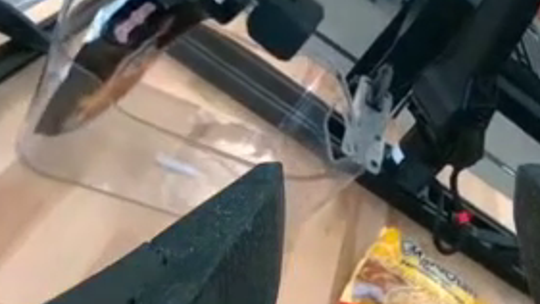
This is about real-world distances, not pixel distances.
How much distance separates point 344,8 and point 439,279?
2757mm

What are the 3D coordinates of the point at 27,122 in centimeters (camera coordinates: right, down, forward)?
(-17.1, -2.3, 46.7)

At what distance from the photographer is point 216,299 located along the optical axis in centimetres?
6.5

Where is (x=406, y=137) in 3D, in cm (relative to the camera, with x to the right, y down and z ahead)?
(15.2, -1.6, 68.3)

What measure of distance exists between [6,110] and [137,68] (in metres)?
0.114

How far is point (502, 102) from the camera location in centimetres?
104.0

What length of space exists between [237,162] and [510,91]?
0.634 meters

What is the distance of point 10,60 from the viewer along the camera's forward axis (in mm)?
509

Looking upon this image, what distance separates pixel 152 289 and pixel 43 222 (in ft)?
1.321

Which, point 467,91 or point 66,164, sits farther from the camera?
point 467,91

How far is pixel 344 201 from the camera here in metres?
0.638

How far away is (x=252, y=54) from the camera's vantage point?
27.93 inches

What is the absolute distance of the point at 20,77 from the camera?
0.516 m

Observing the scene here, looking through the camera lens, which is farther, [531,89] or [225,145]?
[531,89]

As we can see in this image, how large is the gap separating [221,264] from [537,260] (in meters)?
0.036

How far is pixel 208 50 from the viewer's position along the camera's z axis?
66.9 centimetres

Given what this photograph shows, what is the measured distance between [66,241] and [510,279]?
40.2cm

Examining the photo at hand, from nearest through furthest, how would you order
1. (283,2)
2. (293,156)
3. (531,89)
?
(283,2) < (293,156) < (531,89)

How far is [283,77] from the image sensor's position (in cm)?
71.2

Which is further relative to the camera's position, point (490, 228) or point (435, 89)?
point (435, 89)

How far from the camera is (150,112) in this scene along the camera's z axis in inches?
22.66

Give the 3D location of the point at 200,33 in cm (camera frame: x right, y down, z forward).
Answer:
(-7.4, -13.0, 68.5)

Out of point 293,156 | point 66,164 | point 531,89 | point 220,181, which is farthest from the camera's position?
point 531,89
